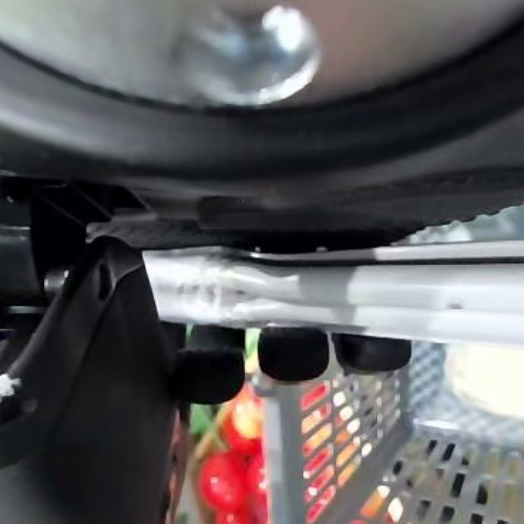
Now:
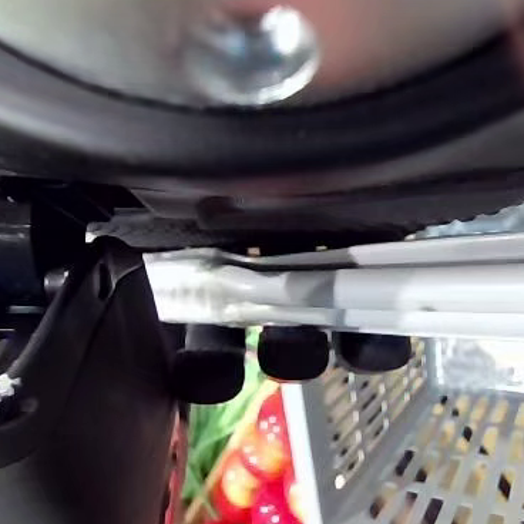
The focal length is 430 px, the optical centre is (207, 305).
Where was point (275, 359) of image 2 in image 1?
on the gripper
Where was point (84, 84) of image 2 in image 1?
on the gripper
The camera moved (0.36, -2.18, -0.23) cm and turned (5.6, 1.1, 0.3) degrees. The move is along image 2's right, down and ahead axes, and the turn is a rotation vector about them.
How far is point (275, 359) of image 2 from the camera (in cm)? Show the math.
Match in image 1: it moves with the camera, so can't triangulate
Depth ≈ 11.2 cm
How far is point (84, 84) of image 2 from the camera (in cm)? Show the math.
Match in image 1: it moves with the camera, so can't triangulate
Depth ≈ 4.2 cm
